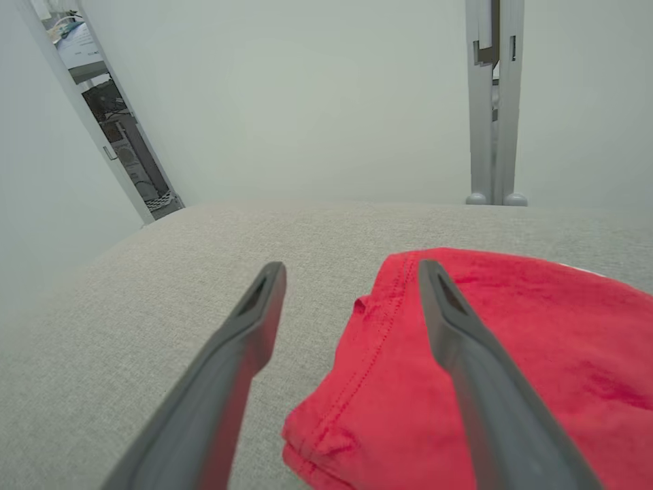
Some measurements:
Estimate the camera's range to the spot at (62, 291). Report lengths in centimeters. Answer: 45.2 centimeters.
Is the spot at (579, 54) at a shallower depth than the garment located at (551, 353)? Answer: No.
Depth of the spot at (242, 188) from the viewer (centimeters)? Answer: 99.5 centimeters.
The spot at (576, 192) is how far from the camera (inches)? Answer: 21.9 inches.
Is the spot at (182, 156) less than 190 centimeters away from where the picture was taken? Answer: Yes.
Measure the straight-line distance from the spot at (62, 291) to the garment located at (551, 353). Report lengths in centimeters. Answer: 54.9 centimeters.
